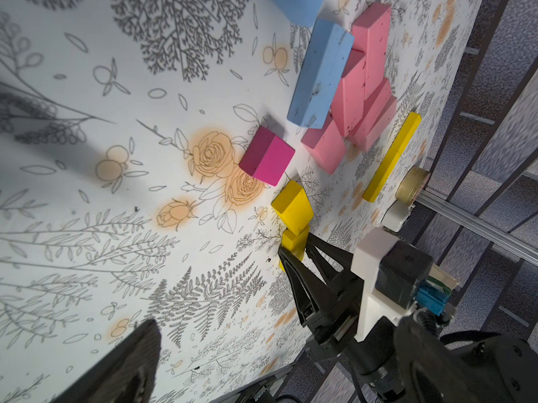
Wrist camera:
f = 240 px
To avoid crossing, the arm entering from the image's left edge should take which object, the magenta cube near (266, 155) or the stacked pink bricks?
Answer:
the magenta cube
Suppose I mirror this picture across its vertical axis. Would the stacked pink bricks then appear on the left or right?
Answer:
left
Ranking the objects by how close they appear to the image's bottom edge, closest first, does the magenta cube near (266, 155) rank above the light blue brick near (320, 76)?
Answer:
yes
